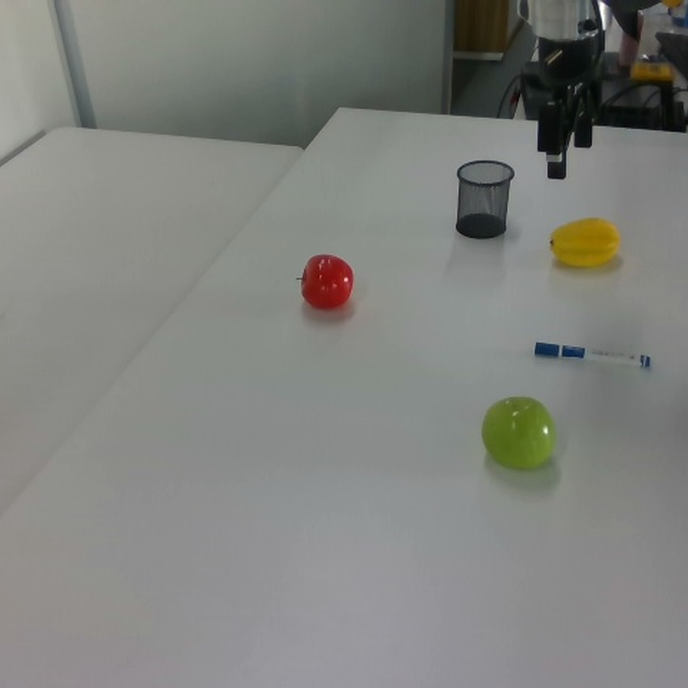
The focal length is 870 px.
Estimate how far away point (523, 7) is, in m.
1.045
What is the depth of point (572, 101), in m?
1.033
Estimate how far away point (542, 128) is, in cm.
102.4
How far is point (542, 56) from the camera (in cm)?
101.7
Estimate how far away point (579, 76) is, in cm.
100.5
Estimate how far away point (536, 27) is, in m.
0.996
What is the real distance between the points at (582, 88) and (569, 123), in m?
0.053
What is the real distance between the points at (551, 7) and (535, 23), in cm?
3.3
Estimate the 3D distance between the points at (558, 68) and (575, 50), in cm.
2.7
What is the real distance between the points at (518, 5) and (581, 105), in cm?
14.8
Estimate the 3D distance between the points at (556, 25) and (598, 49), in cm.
6.3
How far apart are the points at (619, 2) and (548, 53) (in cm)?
15.1
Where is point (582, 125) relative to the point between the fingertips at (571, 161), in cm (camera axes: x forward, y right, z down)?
0.9, 1.8, -4.8
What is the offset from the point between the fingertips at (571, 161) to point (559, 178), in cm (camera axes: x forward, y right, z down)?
-3.9, -2.7, 2.9
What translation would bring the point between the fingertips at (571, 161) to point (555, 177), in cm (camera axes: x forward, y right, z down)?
-3.8, -3.1, 2.7
